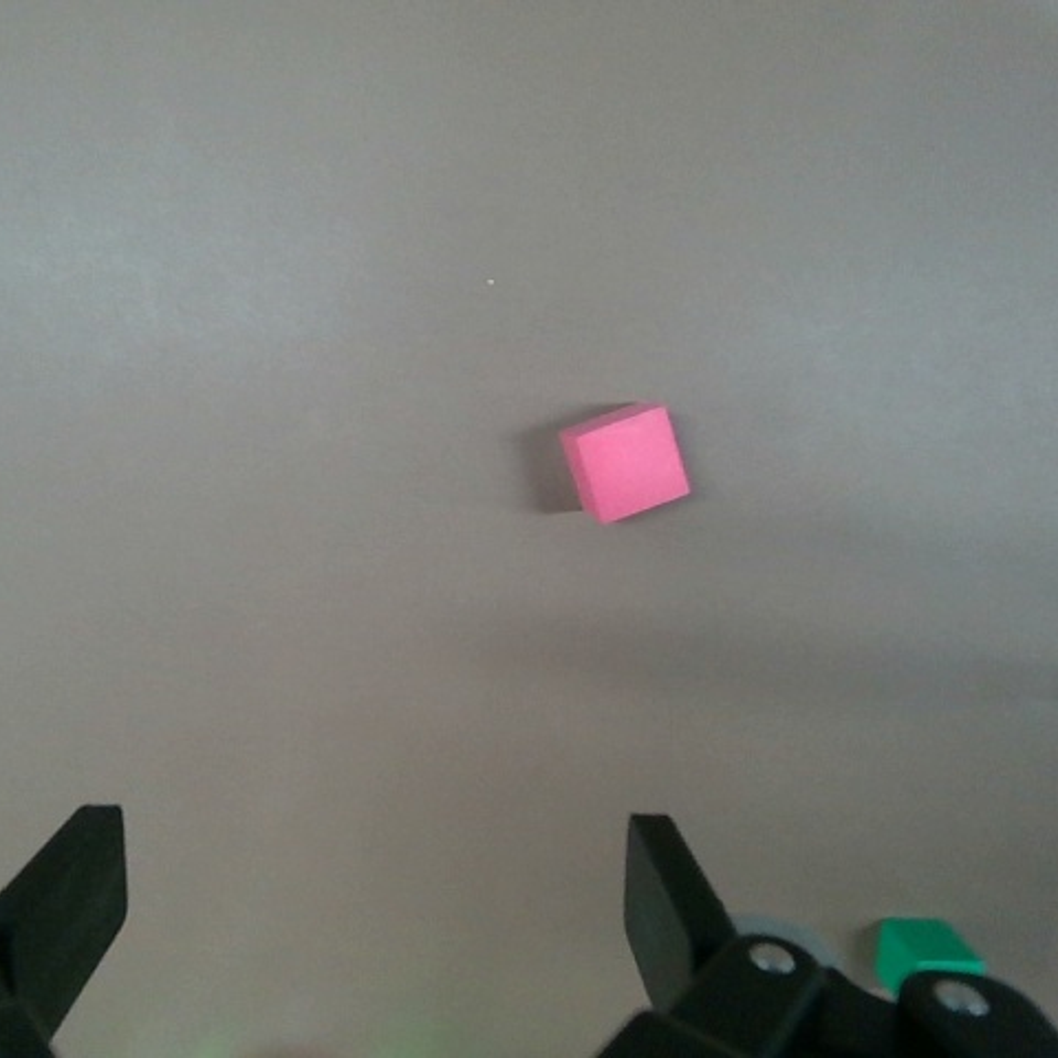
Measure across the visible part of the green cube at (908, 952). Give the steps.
Real size ≈ 6.4 cm
Edges: (876, 961), (961, 939)
Size in pixels = √((961 − 876)² + (961 − 939)²) = 88 px
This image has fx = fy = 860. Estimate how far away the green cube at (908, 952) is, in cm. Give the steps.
Distance = focal length × real size / size in pixels = 860 × 6.4 / 88 = 62.5 cm
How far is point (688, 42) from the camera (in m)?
0.547
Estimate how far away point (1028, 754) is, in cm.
64.2
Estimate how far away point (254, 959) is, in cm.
66.4
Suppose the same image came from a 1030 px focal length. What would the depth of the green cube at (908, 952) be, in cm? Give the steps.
Distance = focal length × real size / size in pixels = 1030 × 6.4 / 88 = 74.9 cm
